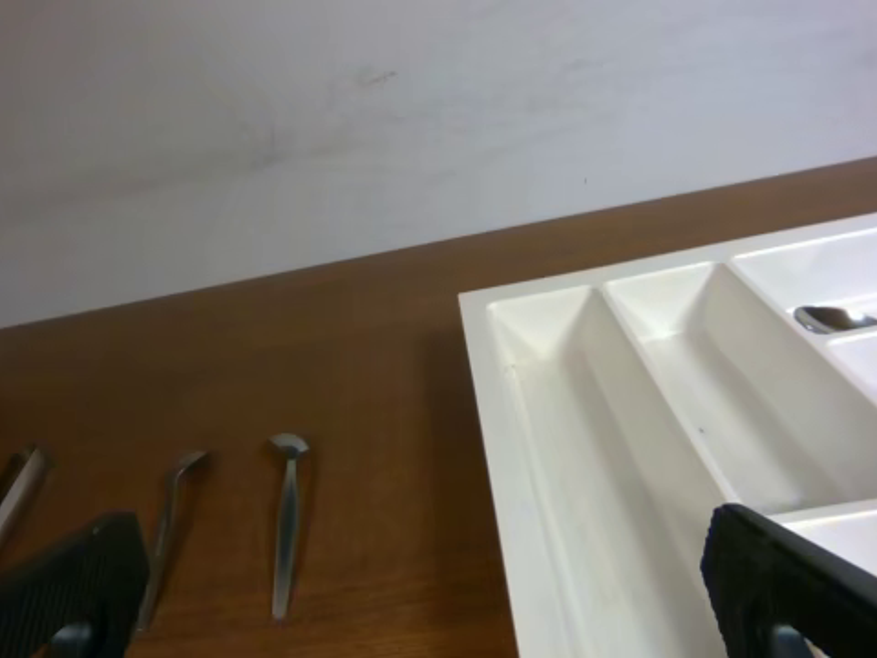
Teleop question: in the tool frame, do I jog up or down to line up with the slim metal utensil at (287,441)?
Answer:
down
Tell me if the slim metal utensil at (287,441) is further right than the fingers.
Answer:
No
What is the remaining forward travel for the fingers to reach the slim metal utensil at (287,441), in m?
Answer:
0.249
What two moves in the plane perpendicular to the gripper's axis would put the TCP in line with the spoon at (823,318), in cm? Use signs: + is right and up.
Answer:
(25.8, -9.0)
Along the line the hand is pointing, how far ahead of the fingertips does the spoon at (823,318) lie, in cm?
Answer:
28.0
